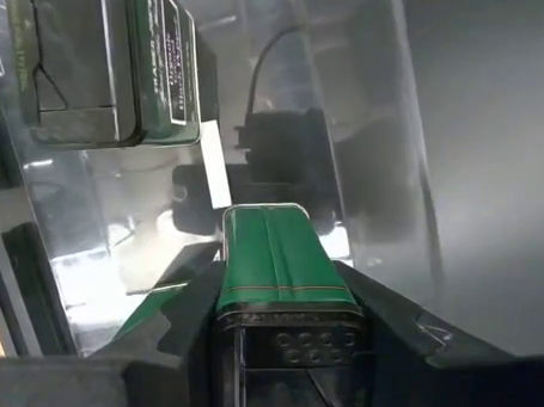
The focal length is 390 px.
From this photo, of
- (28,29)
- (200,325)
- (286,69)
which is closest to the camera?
(200,325)

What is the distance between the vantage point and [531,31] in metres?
0.175

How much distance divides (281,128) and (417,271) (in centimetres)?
9.6

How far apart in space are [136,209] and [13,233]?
6.1cm

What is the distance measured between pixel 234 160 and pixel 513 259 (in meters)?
0.141

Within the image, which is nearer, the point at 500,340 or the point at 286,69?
the point at 286,69

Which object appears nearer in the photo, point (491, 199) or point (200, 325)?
point (200, 325)

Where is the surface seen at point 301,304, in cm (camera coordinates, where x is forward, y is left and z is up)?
(7.5, -0.6, -2.0)

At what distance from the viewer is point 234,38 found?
17.4cm

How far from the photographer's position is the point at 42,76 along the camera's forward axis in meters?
0.094

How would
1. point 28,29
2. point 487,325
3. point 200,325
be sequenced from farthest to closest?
point 487,325 → point 28,29 → point 200,325

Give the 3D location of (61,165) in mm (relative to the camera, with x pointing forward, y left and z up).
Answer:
(184, 104, 19)

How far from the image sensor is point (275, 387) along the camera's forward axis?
0.074 metres

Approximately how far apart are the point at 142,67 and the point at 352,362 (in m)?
0.087

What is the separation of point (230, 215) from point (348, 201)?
0.083m

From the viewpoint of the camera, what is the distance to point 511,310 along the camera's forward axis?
0.647ft

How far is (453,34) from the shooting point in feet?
0.576

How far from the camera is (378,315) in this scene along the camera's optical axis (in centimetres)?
7.3

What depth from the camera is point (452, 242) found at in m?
0.192

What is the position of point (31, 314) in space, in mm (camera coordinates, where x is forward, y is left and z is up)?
(182, 120, -55)

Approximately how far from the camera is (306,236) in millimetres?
106

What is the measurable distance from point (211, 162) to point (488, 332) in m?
0.161
